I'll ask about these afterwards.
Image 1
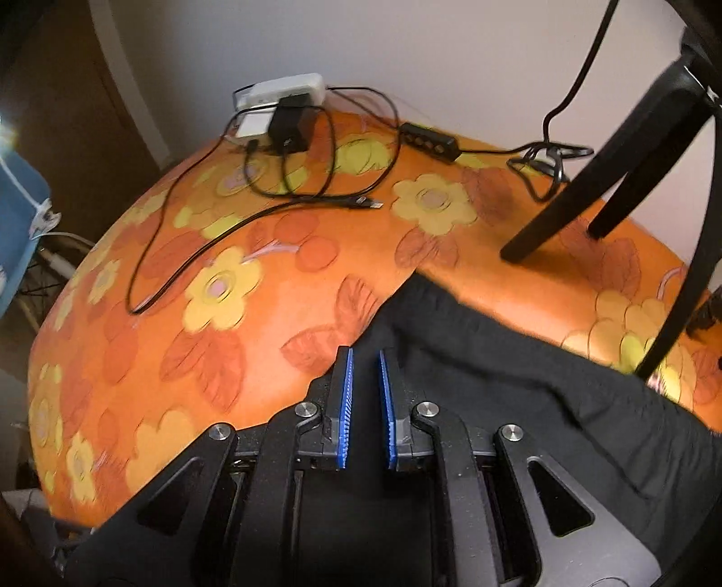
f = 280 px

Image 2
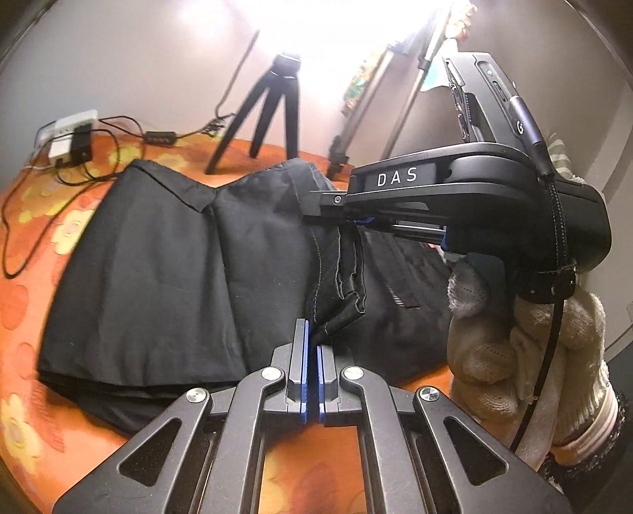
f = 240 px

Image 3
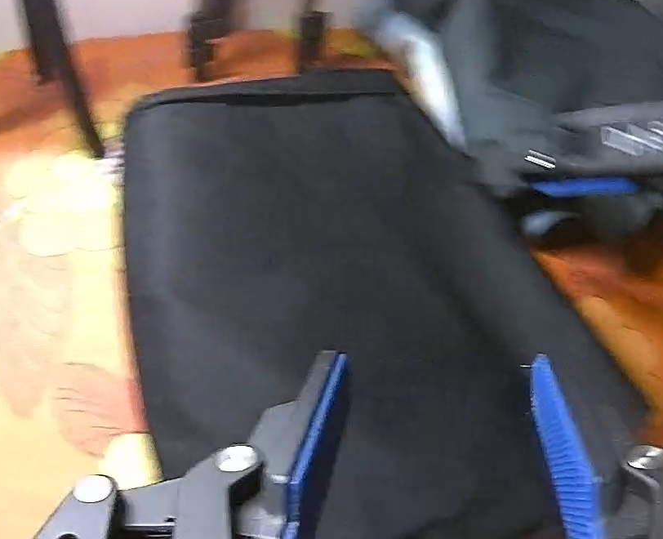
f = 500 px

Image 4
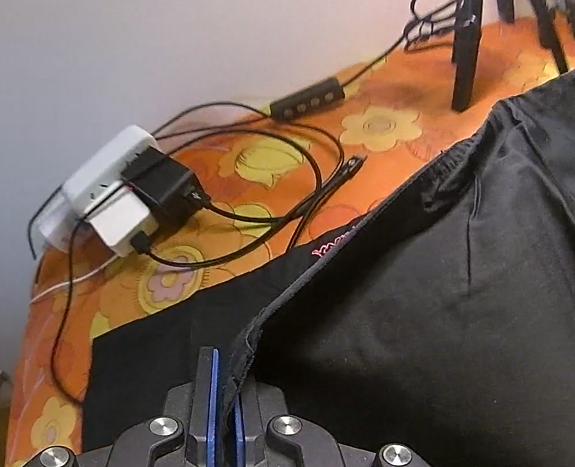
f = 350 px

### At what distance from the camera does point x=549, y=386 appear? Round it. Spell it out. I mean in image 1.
Eleven centimetres.

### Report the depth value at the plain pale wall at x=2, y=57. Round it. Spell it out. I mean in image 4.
Twenty-two centimetres.

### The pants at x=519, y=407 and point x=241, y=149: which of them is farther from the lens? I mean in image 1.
Point x=241, y=149.

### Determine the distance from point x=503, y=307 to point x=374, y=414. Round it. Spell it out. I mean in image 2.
Six centimetres.

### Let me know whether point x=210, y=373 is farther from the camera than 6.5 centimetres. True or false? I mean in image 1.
True.

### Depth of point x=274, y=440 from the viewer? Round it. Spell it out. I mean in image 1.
Six centimetres.

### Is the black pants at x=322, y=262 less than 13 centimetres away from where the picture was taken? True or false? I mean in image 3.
False.

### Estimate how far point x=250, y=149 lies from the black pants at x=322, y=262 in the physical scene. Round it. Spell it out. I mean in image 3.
Seven centimetres.

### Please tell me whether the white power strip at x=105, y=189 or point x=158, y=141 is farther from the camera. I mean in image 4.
Point x=158, y=141.

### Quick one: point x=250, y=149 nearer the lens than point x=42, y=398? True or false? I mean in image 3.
False.

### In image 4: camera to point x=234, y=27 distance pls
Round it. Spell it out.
Twenty-nine centimetres.

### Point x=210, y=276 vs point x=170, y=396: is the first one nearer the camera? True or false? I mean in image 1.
False.

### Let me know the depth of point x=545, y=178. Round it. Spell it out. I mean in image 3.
Seventeen centimetres.

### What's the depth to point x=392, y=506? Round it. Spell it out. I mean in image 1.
Nine centimetres.

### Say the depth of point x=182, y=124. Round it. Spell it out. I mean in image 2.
Thirty-one centimetres.

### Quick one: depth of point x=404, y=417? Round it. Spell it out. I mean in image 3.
Sixteen centimetres.

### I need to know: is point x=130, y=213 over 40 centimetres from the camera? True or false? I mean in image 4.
False.

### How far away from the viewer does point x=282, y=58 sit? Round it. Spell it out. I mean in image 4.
Thirty-two centimetres.

